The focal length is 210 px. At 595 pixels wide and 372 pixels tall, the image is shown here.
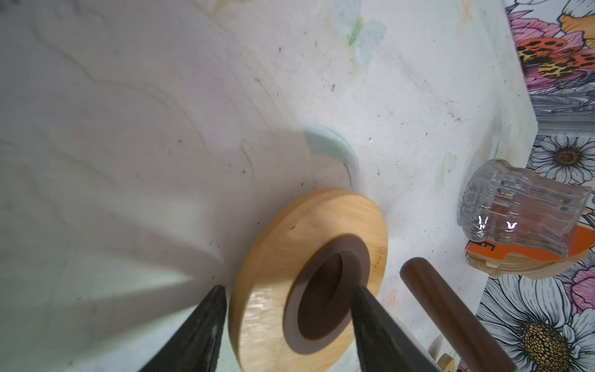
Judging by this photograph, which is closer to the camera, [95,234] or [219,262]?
[95,234]

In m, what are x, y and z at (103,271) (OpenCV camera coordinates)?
(-0.065, 0.030, 0.073)

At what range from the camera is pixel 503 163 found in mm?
265

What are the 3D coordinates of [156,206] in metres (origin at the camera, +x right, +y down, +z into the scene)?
(-0.049, 0.010, 0.078)

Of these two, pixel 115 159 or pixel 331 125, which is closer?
pixel 115 159

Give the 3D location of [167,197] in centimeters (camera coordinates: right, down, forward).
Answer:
(-4.6, 0.7, 7.9)

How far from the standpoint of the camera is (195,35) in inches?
2.90

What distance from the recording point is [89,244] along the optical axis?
0.07 metres

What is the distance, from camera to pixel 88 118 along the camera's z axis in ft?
0.20

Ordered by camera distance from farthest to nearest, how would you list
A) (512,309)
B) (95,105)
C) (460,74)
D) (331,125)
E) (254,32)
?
(512,309) → (460,74) → (331,125) → (254,32) → (95,105)

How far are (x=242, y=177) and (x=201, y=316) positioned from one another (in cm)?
5.2

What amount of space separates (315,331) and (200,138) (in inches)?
4.15

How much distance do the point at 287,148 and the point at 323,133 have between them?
0.081ft

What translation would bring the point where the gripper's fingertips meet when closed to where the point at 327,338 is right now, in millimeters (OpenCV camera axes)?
(21, 29, 18)

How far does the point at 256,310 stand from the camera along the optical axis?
81 millimetres

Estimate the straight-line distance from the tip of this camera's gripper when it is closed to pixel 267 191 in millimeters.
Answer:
47

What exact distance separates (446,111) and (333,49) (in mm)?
158

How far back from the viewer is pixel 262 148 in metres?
0.10

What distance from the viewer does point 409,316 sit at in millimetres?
262

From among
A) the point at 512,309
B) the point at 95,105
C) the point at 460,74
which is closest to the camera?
the point at 95,105

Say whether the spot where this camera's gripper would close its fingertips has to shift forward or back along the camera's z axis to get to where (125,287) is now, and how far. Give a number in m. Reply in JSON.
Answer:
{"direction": "back", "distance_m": 0.017}

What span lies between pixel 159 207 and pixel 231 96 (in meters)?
0.05

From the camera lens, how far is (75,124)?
0.201ft

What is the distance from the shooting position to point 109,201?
2.74 inches

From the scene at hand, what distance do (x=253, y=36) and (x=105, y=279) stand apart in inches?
3.97

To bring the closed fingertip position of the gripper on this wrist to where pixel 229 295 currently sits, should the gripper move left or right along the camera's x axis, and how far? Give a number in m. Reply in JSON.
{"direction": "left", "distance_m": 0.029}
